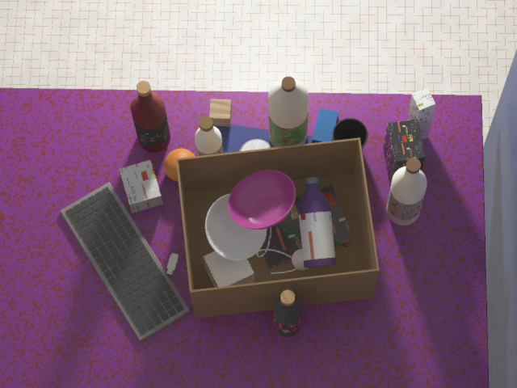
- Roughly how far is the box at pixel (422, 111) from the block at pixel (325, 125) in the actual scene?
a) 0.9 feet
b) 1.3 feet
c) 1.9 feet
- a) 0.9 feet
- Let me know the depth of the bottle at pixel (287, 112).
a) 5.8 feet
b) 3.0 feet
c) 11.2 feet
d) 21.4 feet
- c) 11.2 feet
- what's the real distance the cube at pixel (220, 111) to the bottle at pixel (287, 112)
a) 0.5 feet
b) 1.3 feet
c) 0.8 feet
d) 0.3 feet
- c) 0.8 feet
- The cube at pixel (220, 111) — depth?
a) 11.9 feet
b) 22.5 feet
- a) 11.9 feet
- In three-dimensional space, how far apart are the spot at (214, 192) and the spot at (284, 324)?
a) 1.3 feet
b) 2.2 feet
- a) 1.3 feet
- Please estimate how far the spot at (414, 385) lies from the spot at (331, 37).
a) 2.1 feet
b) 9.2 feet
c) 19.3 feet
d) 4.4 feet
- d) 4.4 feet
